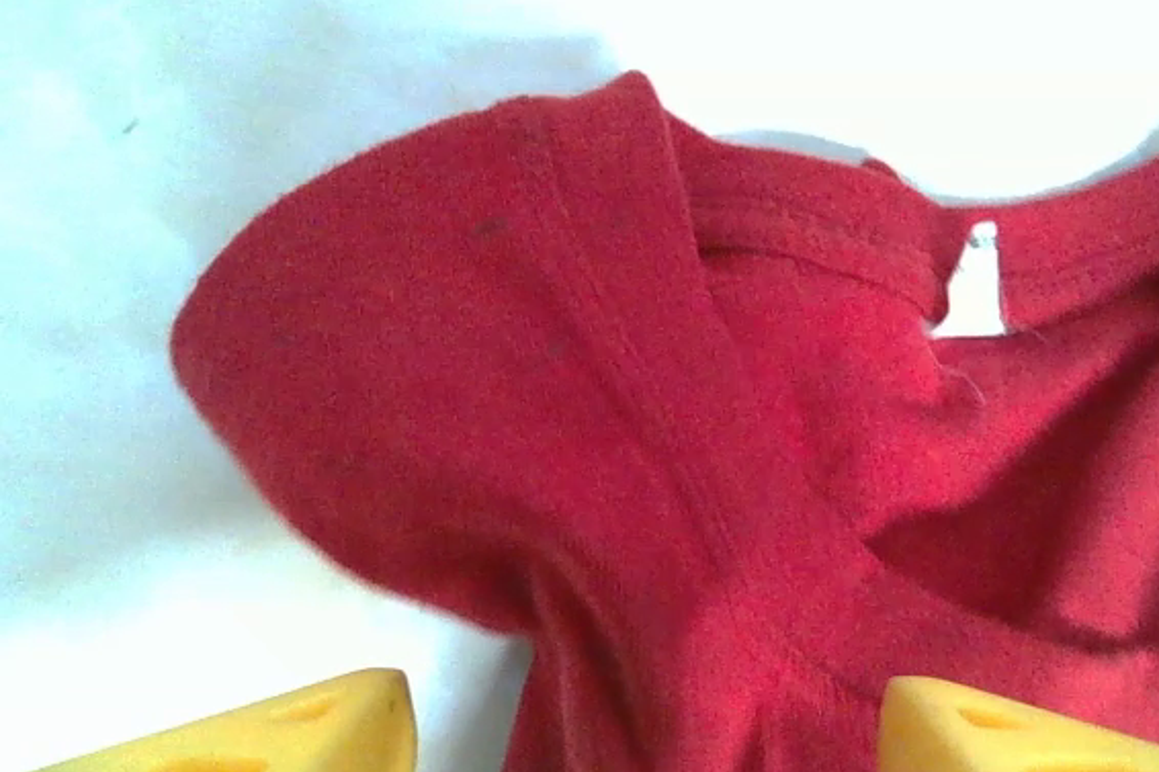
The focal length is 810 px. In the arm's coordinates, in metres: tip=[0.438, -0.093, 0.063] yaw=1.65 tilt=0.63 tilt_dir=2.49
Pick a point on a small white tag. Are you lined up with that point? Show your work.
Small white tag: at (973, 291)
Where the gripper would land if lowered vertically: (562, 651)
Gap right in the picture: about 0.094 m
Gap up in the picture: about 0.062 m
Picture right, in the arm's axes = (cos(yaw), sin(yaw)) = (cos(1.65), sin(1.65)) = (-0.079, 0.997)
Picture up, in the arm's axes = (-sin(yaw), cos(yaw)) = (-0.997, -0.079)
Move = gap right * picture right + gap up * picture up = 0.094 * (-0.079, 0.997) + 0.062 * (-0.997, -0.079) = (-0.069, 0.089) m
New position = tip + move = (0.438, -0.093) + (-0.069, 0.089) = (0.369, -0.004) m
Distance to move = sqrt((-0.069)^2 + 0.089^2) = 0.113 m
Lined up (within 0.02 m)? 0.113 >= 0.02, so no
